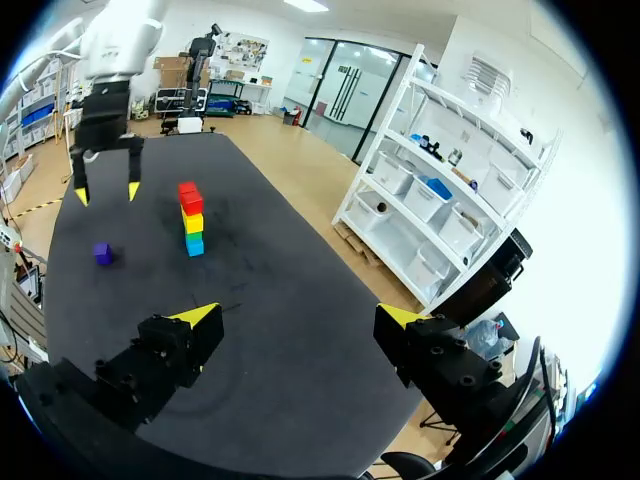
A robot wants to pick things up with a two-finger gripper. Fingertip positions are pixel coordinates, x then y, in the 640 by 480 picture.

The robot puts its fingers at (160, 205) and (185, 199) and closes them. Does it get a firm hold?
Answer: No

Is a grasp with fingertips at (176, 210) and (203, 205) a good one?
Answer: Yes

